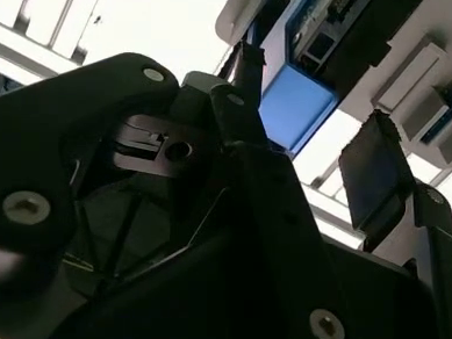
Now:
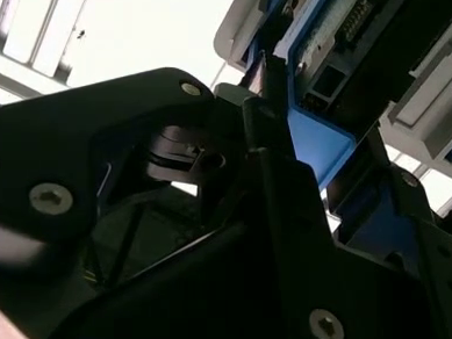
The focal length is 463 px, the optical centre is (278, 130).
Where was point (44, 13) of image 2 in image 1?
out of view
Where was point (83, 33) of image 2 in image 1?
[99, 18]
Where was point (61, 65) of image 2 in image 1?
[77, 48]
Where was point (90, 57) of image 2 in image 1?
[105, 40]
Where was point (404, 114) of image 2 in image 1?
[386, 98]
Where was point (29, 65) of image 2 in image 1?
[49, 47]
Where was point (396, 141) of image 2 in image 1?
hidden
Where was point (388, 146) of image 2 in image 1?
hidden
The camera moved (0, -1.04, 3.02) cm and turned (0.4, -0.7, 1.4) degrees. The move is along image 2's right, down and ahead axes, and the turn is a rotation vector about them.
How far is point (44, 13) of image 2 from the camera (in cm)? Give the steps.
In image 1: out of view, so can't triangulate
Depth ≈ 26.7 cm
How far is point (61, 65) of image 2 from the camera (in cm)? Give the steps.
In image 1: (77, 48)
Lens distortion: small
Corrected for the turn = (77, 48) rotated by (-0.4, 0.7, -1.4) degrees = (82, 57)
Parallax in x = 82 − 61 = 21 px
Pixels from centre = 82 − 278 = -196 px
Depth = (focal length × move right − pixels from centre × move ahead) ÷ parallax = (463 × 0 − (-196) × 3.02) ÷ 21 = (0 − (-591.92)) ÷ 21 = 591.92 ÷ 21 = 28.2 cm
